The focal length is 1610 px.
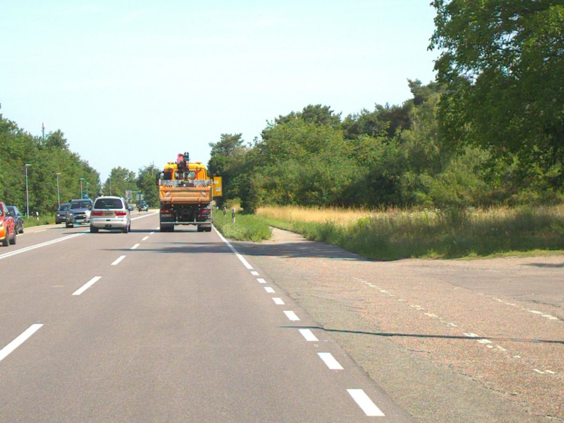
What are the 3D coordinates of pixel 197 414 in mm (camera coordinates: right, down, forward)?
(-595, 1417, 11280)

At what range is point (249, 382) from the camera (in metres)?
13.2

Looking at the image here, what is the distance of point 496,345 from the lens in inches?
691

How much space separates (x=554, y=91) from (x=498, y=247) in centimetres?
445

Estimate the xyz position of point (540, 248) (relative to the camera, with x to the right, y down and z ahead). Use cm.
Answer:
(658, 93, 4124)

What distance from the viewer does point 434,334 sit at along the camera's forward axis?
18798 millimetres

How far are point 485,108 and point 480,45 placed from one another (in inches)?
89.4

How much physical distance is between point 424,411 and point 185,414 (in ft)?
5.75

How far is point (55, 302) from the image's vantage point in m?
22.9

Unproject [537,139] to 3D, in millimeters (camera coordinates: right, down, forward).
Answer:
(7431, -2090, 47133)

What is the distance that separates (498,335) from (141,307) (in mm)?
5454

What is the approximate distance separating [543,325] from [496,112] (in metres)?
24.1

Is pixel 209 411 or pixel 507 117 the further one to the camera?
pixel 507 117

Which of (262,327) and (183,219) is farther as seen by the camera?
(183,219)

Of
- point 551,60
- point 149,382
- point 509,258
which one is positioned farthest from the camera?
point 551,60

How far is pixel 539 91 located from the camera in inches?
1683

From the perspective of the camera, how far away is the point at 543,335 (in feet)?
62.1

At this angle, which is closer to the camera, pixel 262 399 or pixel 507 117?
pixel 262 399

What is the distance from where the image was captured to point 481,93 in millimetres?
48625

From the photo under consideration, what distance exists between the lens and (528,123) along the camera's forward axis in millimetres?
45681

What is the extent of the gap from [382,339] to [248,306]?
449 centimetres

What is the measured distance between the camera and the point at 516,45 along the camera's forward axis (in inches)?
1835

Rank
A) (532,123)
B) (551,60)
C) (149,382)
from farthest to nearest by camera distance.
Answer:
(532,123), (551,60), (149,382)
